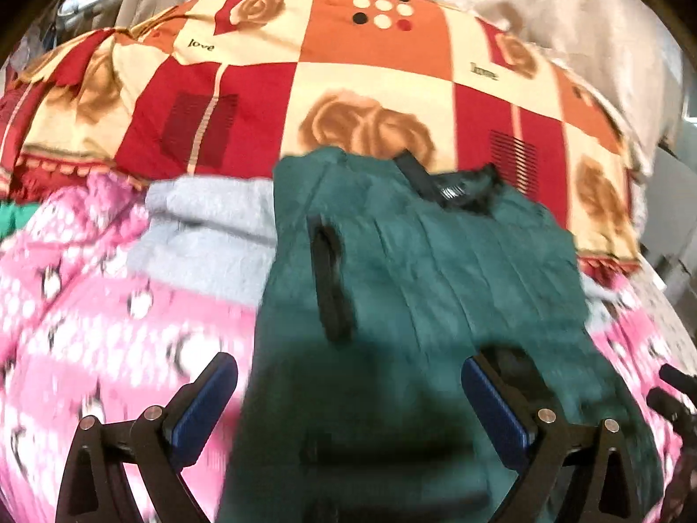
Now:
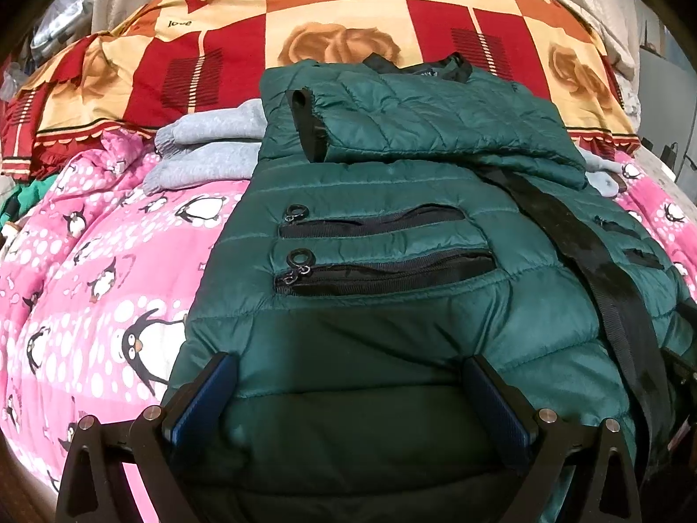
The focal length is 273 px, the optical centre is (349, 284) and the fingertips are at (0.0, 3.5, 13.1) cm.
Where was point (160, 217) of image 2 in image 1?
[145, 336]
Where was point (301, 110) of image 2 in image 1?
[323, 253]
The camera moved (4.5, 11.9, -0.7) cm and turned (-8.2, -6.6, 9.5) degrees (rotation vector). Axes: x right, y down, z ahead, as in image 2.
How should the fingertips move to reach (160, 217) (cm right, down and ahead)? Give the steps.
In image 1: (145, 336)
Lens distortion: too large to triangulate
Estimated depth ≈ 22.5 cm
Right of the camera ≈ -19.5 cm
Down from the camera ≈ -6.9 cm
Offset = (right, down, depth) - fingertips = (-19.5, -6.9, 22.5) - (0.0, 3.5, 13.1) = (-19.5, -10.4, 9.4) cm
Between the fingers? no
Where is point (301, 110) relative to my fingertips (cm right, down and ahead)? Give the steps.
In image 1: (323, 253)
Lens distortion: too large to triangulate
Estimated depth ≈ 22.3 cm
Right of the camera ≈ -4.7 cm
Down from the camera ≈ -17.0 cm
Offset = (right, down, depth) - fingertips = (-4.7, -17.0, 22.3) - (0.0, 3.5, 13.1) = (-4.7, -20.5, 9.2) cm
Between the fingers? no
